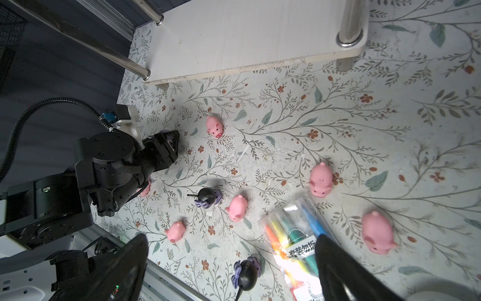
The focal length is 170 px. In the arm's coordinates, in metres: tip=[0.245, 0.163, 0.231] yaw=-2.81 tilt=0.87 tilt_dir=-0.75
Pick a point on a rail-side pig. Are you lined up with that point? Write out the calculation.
Rail-side pig: at (378, 236)
Going straight down, the gripper lands at: (292, 213)
Offset right in the image ~ 0.100 m
Offset up in the image ~ -0.022 m
Image right, in the arm's axes = (cos(yaw), sin(yaw)) = (cos(-2.81), sin(-2.81)) = (-0.946, -0.326)
Image up, in the arm's axes = (-sin(yaw), cos(yaw)) = (0.326, -0.946)
Move = offset right * image right + offset up * image up = 0.100 * (-0.946, -0.326) + (-0.022) * (0.326, -0.946) = (-0.102, -0.012) m
Goal = tip + move = (0.245, 0.163) + (-0.102, -0.012) = (0.143, 0.151) m
Distance to move = sqrt((-0.102)**2 + (-0.012)**2) = 0.103 m
Lined up (within 0.02 m)? 0.103 >= 0.02, so no
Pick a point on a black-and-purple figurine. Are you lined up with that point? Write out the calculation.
Black-and-purple figurine: at (246, 269)
Going straight down, the gripper lands at: (292, 213)
Offset right in the image ~ -0.069 m
Offset up in the image ~ -0.074 m
Image right, in the arm's axes = (cos(yaw), sin(yaw)) = (cos(-2.81), sin(-2.81)) = (-0.946, -0.326)
Image up, in the arm's axes = (-sin(yaw), cos(yaw)) = (0.326, -0.946)
Move = offset right * image right + offset up * image up = -0.069 * (-0.946, -0.326) + (-0.074) * (0.326, -0.946) = (0.041, 0.092) m
Goal = tip + move = (0.245, 0.163) + (0.041, 0.092) = (0.286, 0.255) m
Distance to move = sqrt(0.041**2 + 0.092**2) = 0.101 m
Lined up (within 0.02 m)? 0.101 >= 0.02, so no
